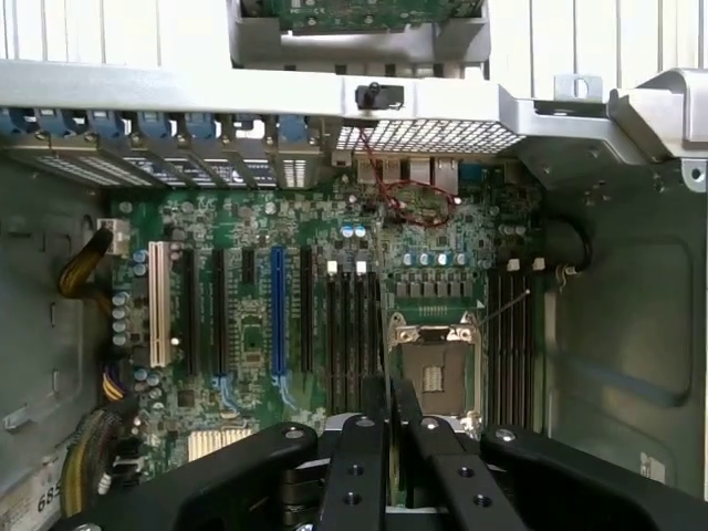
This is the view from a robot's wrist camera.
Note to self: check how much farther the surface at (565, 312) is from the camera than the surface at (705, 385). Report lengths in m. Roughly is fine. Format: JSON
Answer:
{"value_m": 0.12}
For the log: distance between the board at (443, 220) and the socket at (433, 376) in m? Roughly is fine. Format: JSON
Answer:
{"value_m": 0.12}
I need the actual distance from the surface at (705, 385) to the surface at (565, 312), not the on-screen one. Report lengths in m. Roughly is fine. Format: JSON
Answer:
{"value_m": 0.12}
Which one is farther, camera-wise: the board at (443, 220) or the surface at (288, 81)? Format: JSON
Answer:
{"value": "board at (443, 220)"}
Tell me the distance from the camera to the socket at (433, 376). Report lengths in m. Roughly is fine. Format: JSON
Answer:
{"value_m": 0.34}
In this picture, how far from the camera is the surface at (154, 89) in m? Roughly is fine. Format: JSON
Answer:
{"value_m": 0.16}
